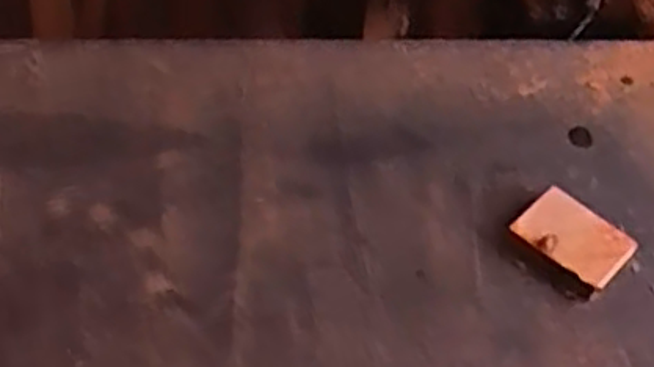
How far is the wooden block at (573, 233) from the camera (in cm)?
48.4
